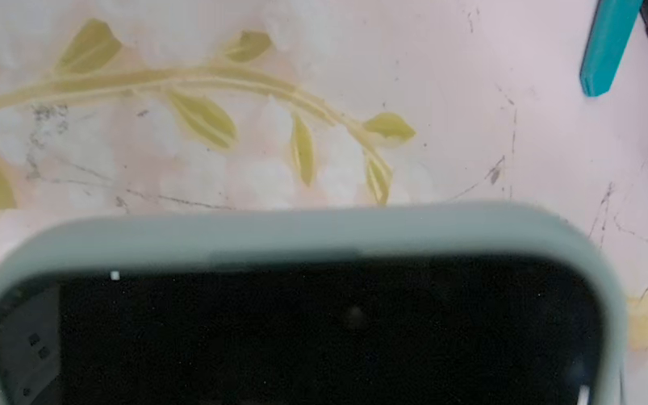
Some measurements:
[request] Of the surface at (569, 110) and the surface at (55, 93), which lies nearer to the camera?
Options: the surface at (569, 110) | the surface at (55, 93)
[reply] the surface at (55, 93)
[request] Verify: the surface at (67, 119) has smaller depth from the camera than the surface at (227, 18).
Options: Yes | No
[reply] Yes
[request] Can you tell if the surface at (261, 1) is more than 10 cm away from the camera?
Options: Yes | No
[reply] Yes
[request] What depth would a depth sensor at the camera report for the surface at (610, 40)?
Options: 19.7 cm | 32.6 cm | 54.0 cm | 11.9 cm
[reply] 32.6 cm
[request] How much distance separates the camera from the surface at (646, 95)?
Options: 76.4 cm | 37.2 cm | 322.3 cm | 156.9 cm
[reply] 37.2 cm
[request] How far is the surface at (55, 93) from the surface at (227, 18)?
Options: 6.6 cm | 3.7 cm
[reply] 6.6 cm
